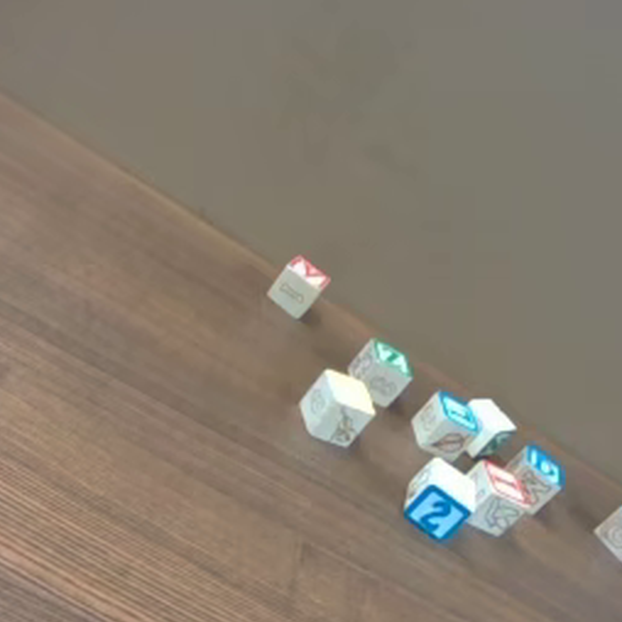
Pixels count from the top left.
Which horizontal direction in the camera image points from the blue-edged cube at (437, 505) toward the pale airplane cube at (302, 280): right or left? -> Left
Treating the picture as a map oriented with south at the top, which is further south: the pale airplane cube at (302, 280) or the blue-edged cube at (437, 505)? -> The pale airplane cube
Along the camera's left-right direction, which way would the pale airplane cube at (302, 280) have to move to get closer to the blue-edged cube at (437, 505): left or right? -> Right
